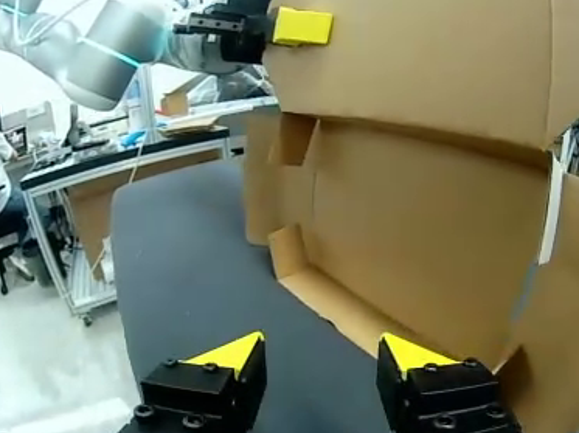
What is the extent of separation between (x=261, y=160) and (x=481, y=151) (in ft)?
0.660

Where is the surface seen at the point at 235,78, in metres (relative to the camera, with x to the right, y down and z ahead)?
(-0.522, -1.273, 2.817)

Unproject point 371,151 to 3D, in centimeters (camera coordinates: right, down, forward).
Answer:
(5.7, -4.6, 22.1)

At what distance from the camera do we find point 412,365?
8.6 centimetres

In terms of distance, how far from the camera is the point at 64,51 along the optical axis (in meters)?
0.320

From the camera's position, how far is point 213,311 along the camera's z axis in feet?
0.860

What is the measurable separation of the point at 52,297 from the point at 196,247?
5.778 ft

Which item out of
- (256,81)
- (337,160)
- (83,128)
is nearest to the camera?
(337,160)

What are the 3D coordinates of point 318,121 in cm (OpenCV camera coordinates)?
(2.4, -7.9, 26.5)

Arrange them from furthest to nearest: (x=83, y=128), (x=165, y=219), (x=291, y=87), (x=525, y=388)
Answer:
1. (x=83, y=128)
2. (x=165, y=219)
3. (x=291, y=87)
4. (x=525, y=388)

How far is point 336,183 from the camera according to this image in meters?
0.260

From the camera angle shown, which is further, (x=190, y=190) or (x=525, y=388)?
(x=190, y=190)

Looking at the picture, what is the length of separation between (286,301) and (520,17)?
254 millimetres

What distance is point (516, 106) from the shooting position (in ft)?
0.329

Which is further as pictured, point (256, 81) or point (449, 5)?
point (256, 81)

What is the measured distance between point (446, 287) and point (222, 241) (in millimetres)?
259

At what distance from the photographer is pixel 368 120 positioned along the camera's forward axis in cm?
17.8

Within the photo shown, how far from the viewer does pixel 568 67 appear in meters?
0.076

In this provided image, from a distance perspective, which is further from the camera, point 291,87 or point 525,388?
point 291,87

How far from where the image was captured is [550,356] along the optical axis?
119mm

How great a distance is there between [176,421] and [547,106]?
0.157 metres

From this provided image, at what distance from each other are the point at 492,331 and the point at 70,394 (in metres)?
1.377

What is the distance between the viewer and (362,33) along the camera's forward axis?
0.163 metres
